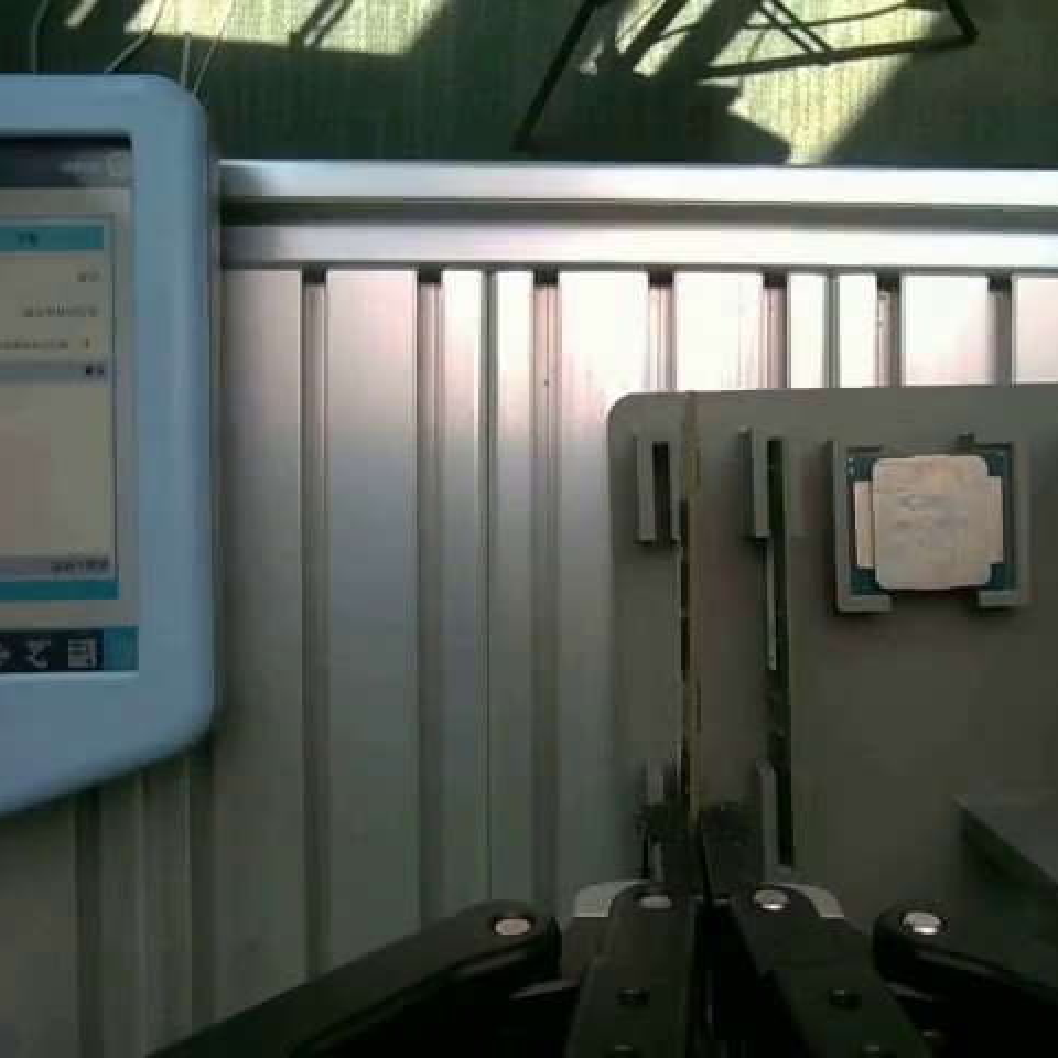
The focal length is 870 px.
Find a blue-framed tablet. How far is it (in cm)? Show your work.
Pixel: (80, 177)
Opposite edges: (80, 78), (80, 787)
Apparent size = 787 − 78 = 709 px
Real size ≈ 21.5 cm
Distance from the camera = focal length × real size / apparent size = 870 × 21.5 / 709 = 26.4 cm
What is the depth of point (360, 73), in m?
1.113
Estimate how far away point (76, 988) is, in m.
0.296
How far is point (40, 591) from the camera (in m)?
0.262
